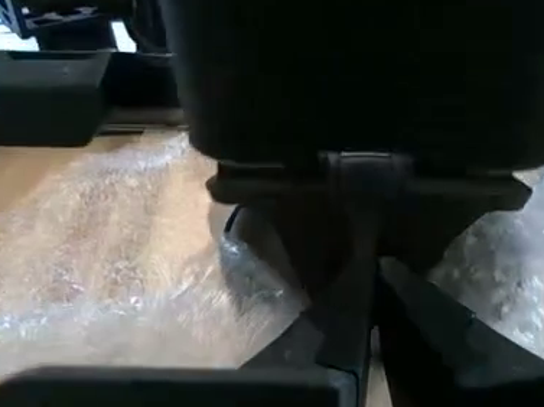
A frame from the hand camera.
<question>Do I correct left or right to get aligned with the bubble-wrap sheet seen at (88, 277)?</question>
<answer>left</answer>
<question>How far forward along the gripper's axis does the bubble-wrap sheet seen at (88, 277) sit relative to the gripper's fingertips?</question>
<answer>approx. 12.6 centimeters</answer>
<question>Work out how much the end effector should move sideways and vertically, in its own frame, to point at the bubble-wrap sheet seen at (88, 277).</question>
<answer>left 14.2 centimeters, down 6.9 centimeters</answer>
